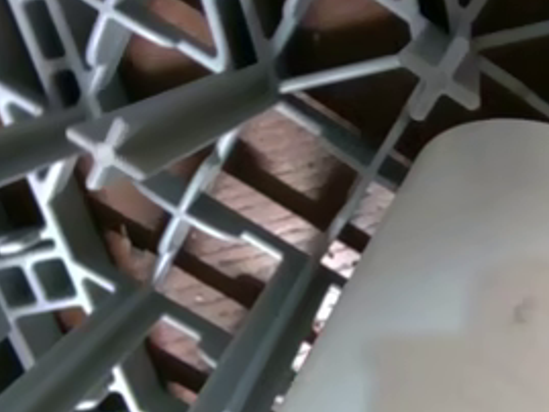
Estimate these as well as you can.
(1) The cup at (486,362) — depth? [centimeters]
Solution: Looks like 9.7 centimeters.
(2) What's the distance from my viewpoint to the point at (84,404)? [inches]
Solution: Its depth is about 8.6 inches.
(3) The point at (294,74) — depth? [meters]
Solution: Roughly 0.186 meters.
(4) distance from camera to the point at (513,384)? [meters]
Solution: It's roughly 0.096 meters from the lens.
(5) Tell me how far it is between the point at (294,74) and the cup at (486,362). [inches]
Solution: Looks like 4.3 inches.
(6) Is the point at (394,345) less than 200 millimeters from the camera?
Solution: Yes
